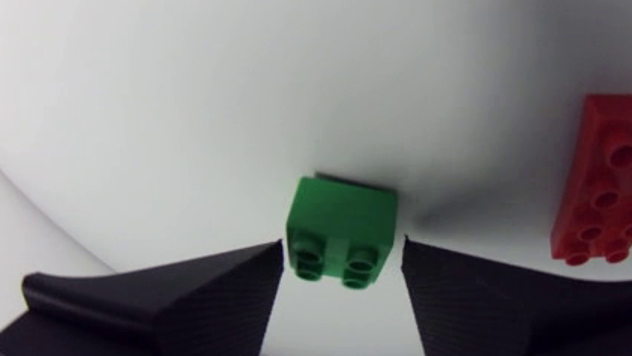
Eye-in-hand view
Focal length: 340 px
Looking through the camera, the red brick at (622, 176) is about 2.4in away.
The 3D distance between the small green brick at (343, 221) and the surface at (392, 134) comes to 1.2in.
From the lens, the small green brick at (343, 221) is about 3.9in away.
